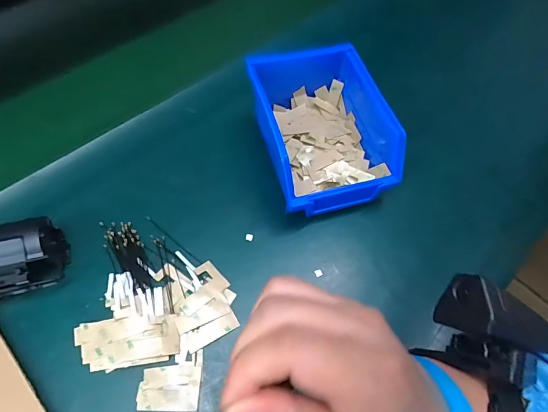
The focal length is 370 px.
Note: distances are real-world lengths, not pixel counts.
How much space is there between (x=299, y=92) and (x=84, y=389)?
31.6cm

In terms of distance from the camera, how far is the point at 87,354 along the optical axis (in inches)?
10.61

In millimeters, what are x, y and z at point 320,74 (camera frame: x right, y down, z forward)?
(47, -133, 374)

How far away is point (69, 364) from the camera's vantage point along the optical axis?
266 mm

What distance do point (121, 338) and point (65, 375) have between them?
4.5 centimetres

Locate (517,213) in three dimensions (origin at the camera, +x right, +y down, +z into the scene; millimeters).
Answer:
(235, 7, 355)

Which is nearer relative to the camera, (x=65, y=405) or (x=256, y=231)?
(x=65, y=405)

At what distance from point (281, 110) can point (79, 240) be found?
23.1 centimetres

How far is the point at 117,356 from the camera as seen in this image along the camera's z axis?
26.7 centimetres

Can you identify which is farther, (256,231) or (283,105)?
(283,105)

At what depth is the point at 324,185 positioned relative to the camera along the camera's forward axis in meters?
0.34

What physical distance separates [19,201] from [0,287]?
0.08 m

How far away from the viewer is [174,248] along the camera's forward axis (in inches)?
12.42

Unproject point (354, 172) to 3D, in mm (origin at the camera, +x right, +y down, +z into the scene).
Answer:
(74, -31, 339)

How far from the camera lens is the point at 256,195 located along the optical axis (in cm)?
34.3

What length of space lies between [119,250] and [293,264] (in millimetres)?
148

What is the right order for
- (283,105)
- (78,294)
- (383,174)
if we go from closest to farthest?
(78,294), (383,174), (283,105)

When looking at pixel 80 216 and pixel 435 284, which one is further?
pixel 435 284

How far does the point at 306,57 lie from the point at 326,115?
59mm

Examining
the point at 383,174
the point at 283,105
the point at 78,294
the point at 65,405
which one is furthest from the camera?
the point at 283,105

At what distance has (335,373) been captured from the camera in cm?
13.3

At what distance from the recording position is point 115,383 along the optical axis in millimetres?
263

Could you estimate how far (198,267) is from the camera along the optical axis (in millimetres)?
306
